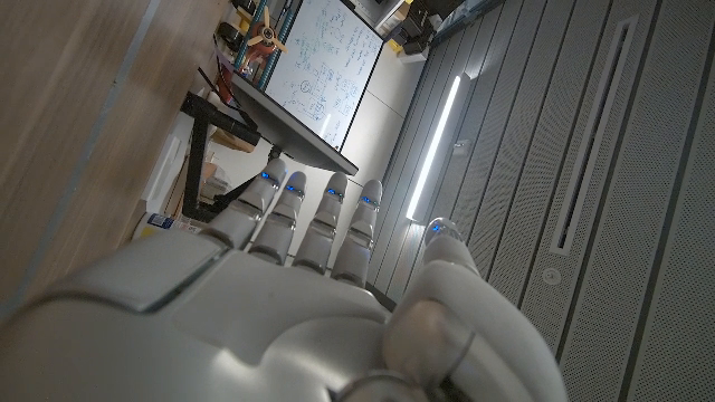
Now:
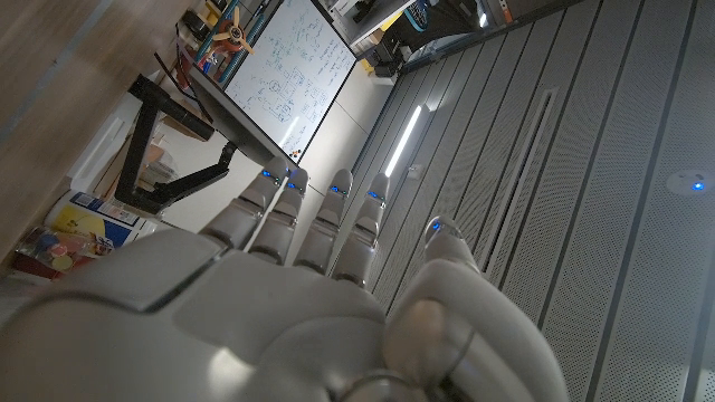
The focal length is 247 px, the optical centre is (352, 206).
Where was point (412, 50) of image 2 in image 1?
[442, 18]
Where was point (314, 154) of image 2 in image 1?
[351, 148]
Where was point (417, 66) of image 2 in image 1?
[449, 34]
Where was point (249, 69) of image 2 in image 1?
[281, 74]
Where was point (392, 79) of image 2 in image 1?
[424, 54]
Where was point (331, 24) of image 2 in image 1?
[353, 10]
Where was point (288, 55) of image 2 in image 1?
[315, 52]
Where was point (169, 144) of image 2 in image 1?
[219, 160]
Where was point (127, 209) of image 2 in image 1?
[194, 224]
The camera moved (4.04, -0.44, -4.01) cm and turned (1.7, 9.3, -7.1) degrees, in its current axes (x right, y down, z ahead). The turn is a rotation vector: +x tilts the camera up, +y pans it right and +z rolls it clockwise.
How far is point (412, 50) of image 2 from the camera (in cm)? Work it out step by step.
Match in image 1: (442, 18)
Lens distortion: small, but non-square pixels can throw off triangulation
Depth ≈ 260.5 cm
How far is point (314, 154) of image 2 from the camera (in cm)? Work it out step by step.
Match in image 1: (351, 148)
Lens distortion: small
With the camera's turn undone = (351, 148) rotated by (-1.7, -9.3, 7.1) degrees = (318, 153)
Shift in x = 318 - 314 = 4 px, too small to triangulate
Depth ≈ 254.9 cm
